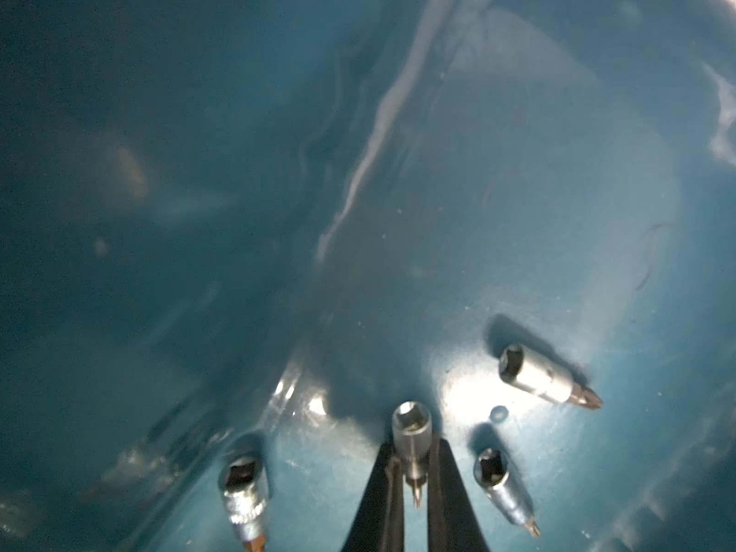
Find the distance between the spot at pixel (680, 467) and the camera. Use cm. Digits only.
9.6
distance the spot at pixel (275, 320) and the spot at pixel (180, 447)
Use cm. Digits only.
4.8
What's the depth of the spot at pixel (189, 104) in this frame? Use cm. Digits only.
7.1
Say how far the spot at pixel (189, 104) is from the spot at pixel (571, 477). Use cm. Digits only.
14.8
